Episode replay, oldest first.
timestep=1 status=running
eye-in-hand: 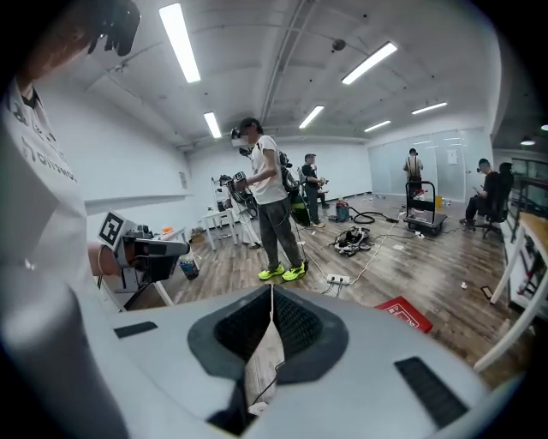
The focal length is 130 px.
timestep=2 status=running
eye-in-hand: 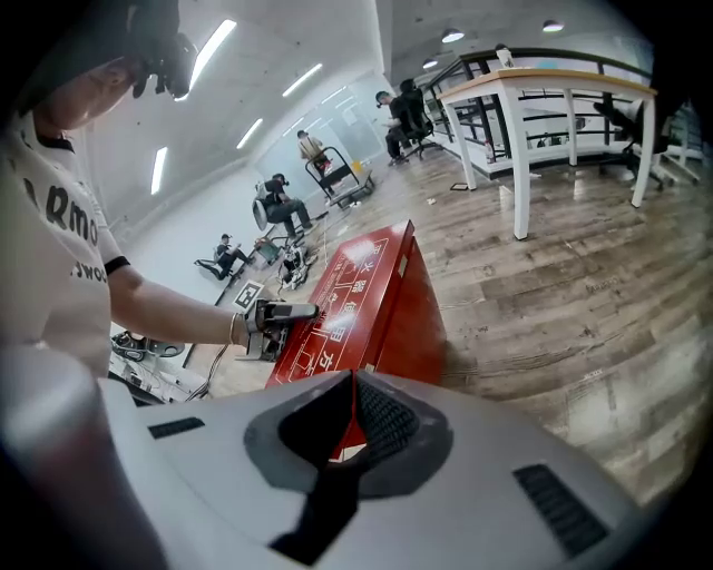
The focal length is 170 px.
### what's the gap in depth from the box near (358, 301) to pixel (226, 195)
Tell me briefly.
4.0 metres.

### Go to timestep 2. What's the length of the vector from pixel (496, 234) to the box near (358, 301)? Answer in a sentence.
That's roughly 1.0 metres.

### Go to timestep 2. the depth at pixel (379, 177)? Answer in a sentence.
That's 2.6 metres.

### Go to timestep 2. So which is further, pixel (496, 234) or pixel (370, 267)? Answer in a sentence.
It would be pixel (496, 234).

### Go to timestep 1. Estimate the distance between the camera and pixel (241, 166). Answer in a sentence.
The camera is 4.5 metres from pixel (241, 166).

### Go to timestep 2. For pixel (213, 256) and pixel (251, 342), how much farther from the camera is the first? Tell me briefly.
About 3.5 metres further away.

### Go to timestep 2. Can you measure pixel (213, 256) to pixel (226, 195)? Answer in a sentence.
The distance is about 2.2 metres.

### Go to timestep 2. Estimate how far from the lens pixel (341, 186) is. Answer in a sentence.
That's 2.3 metres.

